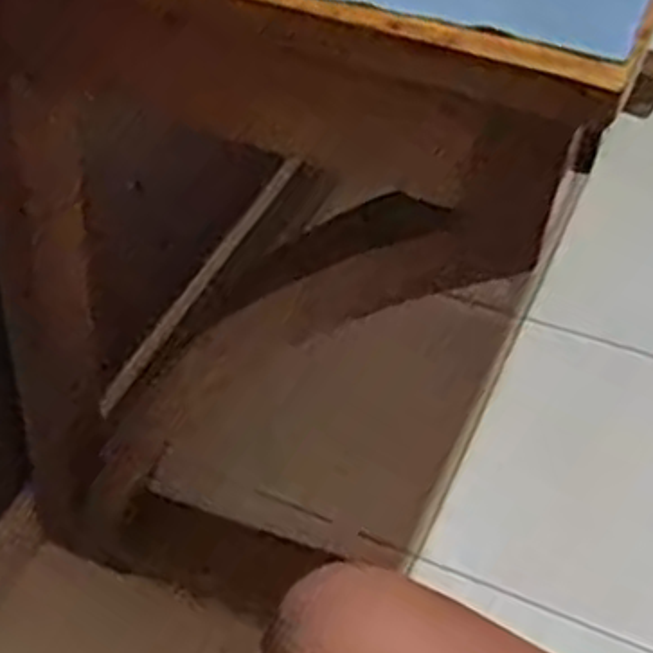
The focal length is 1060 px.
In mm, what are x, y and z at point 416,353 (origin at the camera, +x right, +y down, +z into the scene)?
(95, 28, 1180)

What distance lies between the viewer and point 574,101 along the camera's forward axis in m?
0.54

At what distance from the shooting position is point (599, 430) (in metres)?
1.38

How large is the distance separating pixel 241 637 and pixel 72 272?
0.44 metres

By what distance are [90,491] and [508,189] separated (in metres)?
0.62

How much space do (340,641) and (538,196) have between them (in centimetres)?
26.3

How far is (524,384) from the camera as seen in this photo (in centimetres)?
136.7

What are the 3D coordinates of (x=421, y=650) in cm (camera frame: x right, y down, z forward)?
(4.6, 16.1, 55.5)

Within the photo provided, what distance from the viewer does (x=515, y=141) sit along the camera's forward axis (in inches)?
22.65

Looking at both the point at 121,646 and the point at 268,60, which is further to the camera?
the point at 121,646

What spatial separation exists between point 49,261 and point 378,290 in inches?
12.97

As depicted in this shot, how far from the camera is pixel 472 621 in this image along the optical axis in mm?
565

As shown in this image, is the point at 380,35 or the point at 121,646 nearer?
the point at 380,35

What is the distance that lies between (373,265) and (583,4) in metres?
0.25

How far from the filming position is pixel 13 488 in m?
1.03

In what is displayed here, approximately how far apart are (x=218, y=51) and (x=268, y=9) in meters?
0.06

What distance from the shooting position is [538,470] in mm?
1406

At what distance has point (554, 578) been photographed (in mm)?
1417

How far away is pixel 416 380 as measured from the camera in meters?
1.21

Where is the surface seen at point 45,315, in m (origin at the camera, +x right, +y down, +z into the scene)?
(-0.255, -0.009, 0.945)
